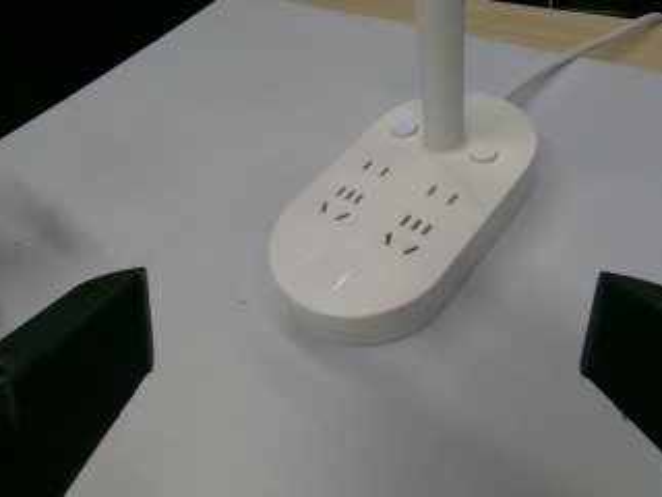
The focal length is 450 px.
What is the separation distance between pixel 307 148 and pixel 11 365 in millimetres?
295

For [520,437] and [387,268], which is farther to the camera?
[387,268]

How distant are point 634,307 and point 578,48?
0.327m

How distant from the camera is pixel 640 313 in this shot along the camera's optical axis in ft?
0.256

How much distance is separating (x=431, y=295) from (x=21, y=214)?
0.351 metres

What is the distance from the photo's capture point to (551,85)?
0.320 m

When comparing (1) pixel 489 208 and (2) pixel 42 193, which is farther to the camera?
(2) pixel 42 193

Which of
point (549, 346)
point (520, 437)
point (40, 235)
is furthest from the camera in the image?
point (40, 235)

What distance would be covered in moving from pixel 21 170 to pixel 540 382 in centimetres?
46.1

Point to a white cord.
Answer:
(582,50)

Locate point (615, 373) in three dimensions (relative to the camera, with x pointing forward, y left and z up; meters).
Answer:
(0.084, -0.053, -0.023)

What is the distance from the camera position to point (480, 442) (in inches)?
7.44

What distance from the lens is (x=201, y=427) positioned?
0.220m

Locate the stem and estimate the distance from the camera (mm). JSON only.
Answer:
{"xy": [441, 71], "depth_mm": 218}

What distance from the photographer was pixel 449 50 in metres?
0.211

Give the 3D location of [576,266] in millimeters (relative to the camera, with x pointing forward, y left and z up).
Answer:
(229, -124, -9)

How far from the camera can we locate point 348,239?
0.763 feet

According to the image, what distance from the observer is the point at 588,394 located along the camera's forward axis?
19.1 centimetres

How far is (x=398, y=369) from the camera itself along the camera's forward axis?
0.216 metres
